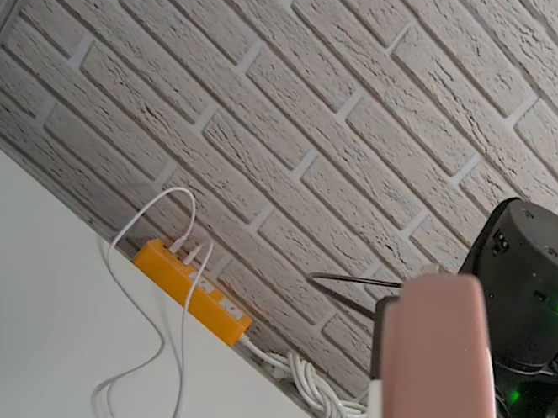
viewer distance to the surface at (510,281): 23.1 cm
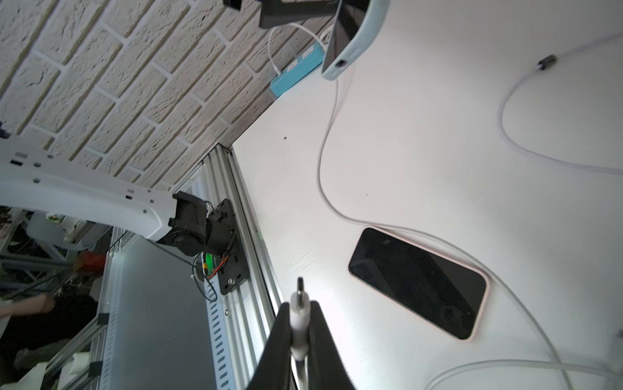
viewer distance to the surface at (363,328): 29.0 cm
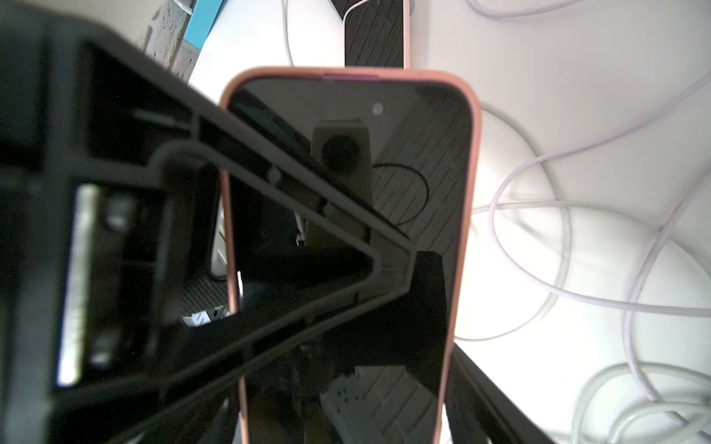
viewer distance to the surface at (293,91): 7.0 cm
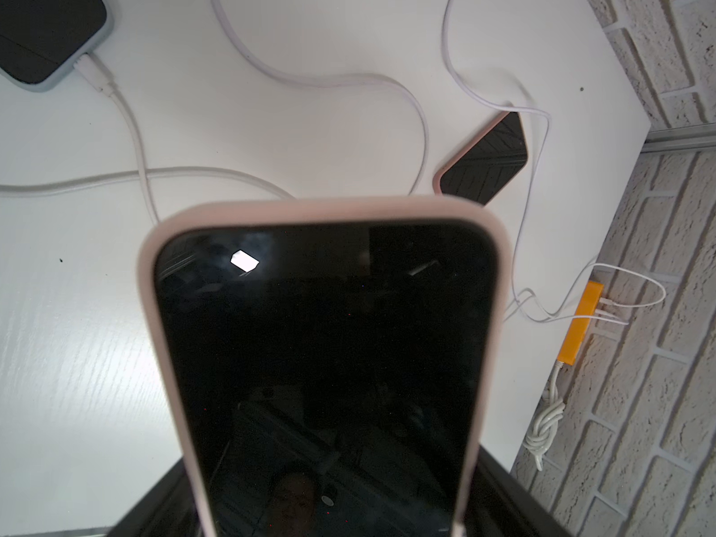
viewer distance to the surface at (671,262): 55.0 cm
